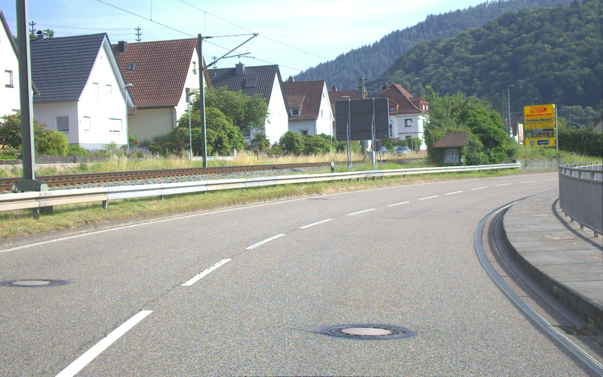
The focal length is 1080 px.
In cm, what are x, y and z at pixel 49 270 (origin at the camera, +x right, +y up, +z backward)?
(-334, -113, -1436)

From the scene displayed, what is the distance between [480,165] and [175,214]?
46891 mm

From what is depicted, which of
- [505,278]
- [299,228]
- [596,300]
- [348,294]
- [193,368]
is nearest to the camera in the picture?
[193,368]

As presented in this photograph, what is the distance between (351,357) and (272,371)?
88 centimetres

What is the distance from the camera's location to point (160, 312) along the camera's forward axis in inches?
420

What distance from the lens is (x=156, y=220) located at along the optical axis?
83.4 feet

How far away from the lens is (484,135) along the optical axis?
7994cm

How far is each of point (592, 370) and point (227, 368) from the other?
2742mm

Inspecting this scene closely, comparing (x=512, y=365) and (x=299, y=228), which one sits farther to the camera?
(x=299, y=228)

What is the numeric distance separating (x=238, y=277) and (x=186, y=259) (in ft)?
8.74

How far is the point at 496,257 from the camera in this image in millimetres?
17791

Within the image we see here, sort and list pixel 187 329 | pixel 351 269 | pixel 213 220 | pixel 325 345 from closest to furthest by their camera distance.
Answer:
pixel 325 345
pixel 187 329
pixel 351 269
pixel 213 220

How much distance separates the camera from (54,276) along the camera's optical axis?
13.7 meters

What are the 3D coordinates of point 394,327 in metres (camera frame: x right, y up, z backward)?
(0.88, -1.31, -9.92)

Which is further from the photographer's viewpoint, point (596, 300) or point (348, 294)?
point (348, 294)

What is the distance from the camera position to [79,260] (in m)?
15.8

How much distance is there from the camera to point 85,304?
11.1 metres

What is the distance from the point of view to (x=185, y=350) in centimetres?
861

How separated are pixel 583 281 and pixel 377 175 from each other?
4106cm

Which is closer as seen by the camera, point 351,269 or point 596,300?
point 596,300

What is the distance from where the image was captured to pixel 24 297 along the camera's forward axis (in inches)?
456

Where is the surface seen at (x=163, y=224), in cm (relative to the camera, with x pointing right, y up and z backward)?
(-308, -89, -2446)

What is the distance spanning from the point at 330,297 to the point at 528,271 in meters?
4.47
